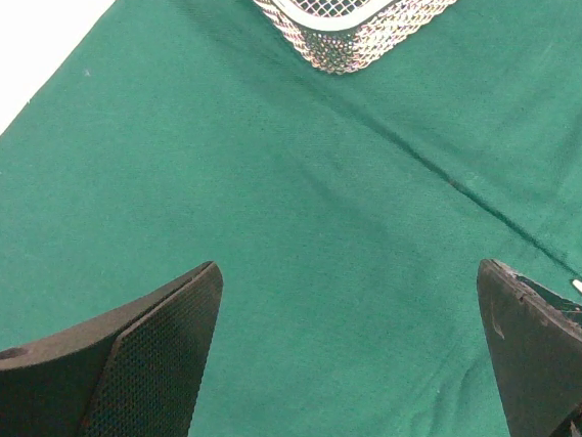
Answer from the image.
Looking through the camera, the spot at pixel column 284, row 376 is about 244 millimeters away.
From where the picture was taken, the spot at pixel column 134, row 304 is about 109 millimeters away.
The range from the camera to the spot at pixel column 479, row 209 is 234 millimeters.
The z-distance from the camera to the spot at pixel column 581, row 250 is 220 millimeters.
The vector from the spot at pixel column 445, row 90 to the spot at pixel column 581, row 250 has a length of 117 millimeters.
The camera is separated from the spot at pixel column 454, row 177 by 239 millimeters.
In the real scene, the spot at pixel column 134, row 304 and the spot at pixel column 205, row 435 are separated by 170 millimeters, point to point.
